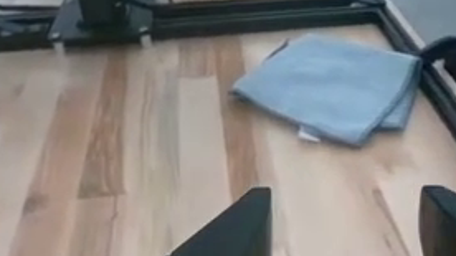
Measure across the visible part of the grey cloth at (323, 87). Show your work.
Real size ≈ 17.8 cm
Endpoints: (252, 71), (411, 107)
Size in pixels = √((411 - 252)² + (107 - 71)²) = 163 px
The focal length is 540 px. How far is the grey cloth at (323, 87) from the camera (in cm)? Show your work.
Depth = focal length · real size / size in pixels = 540 · 17.8 / 163 = 59.0 cm
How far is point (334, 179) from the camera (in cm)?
48.6
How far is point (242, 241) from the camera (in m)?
0.079
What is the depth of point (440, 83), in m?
0.592
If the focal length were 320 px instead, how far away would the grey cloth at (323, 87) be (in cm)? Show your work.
Depth = focal length · real size / size in pixels = 320 · 17.8 / 163 = 34.9 cm
